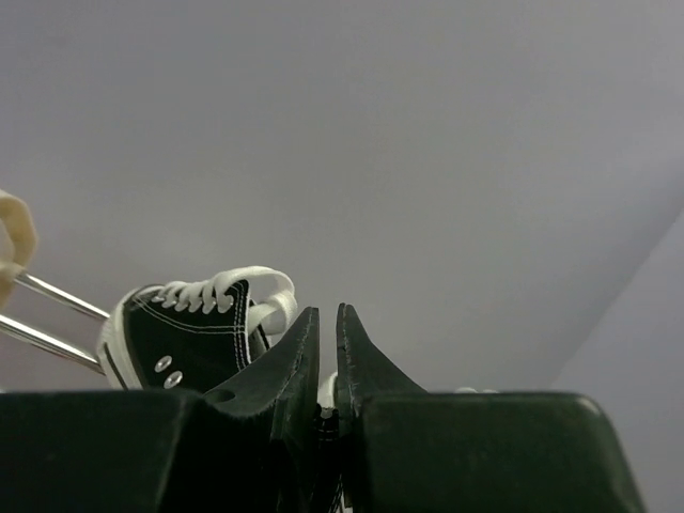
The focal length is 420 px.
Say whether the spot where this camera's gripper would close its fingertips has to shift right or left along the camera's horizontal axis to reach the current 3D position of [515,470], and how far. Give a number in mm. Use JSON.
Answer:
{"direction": "right", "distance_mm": 17}

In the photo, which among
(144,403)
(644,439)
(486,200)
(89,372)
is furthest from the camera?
(644,439)

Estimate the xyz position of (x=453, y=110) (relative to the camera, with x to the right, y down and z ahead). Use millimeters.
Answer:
(97, -133, 376)

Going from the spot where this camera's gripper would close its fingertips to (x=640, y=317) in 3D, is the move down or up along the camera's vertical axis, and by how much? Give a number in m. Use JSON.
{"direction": "down", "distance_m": 0.056}

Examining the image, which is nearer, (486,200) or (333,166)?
(333,166)

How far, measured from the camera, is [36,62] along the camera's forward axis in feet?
0.88

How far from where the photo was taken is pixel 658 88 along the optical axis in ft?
1.39

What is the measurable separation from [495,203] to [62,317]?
39.1cm

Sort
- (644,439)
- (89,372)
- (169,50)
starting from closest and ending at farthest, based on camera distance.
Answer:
1. (169,50)
2. (89,372)
3. (644,439)

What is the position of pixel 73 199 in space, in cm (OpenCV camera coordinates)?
(-19.3, -4.3, 29.7)

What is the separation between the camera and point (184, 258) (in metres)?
0.34

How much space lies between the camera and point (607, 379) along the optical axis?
57.2 centimetres

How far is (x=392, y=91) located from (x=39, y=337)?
31.7 centimetres

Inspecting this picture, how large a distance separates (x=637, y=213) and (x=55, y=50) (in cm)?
56.8

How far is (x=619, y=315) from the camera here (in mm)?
533

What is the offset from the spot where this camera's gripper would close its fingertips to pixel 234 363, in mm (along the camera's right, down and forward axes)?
(-44, 27, 38)

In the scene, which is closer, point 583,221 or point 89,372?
point 89,372

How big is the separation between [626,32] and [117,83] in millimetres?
443

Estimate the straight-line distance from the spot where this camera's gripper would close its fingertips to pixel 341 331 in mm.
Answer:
36

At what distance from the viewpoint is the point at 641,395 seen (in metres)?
0.56

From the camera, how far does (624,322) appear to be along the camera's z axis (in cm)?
53.7

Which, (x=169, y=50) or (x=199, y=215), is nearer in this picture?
(x=169, y=50)

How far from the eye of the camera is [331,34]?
32.4 centimetres

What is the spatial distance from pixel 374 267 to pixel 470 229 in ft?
0.35

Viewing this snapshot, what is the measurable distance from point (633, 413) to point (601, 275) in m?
0.21

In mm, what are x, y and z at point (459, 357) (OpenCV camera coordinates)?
(131, 112, 481)

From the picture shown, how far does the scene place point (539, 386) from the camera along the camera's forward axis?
1.773 ft
